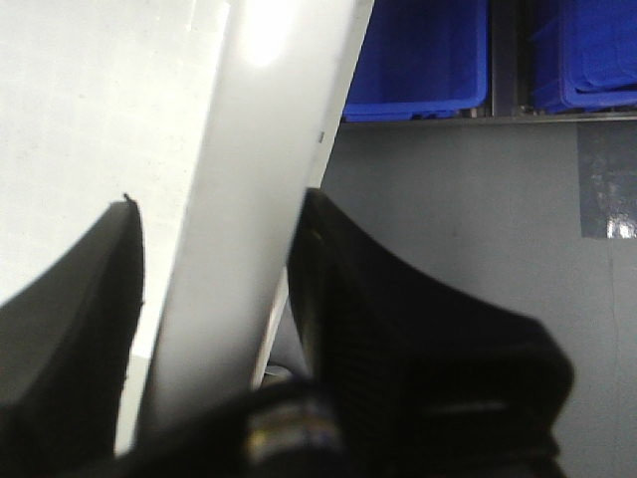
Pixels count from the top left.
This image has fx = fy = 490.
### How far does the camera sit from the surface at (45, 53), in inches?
Somewhere near 11.1 inches.

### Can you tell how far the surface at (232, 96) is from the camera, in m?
About 0.090 meters from the camera.

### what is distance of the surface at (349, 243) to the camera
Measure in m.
Approximately 0.096 meters.

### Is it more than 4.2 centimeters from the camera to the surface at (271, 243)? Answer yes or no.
yes

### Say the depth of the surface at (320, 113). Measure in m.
0.093 meters or so.

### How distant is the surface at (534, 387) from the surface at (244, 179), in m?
0.059 meters or so.

